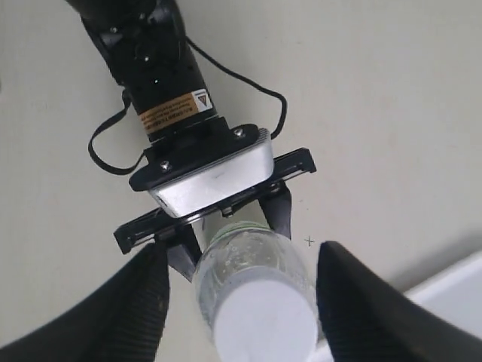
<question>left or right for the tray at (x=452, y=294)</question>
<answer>right</answer>
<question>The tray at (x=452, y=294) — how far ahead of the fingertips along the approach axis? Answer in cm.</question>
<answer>about 20.0cm</answer>
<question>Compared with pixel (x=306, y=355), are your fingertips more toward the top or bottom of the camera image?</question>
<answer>top</answer>
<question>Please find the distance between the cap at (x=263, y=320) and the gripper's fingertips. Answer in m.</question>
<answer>about 0.026m</answer>
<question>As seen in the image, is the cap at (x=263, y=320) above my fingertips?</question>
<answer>no</answer>
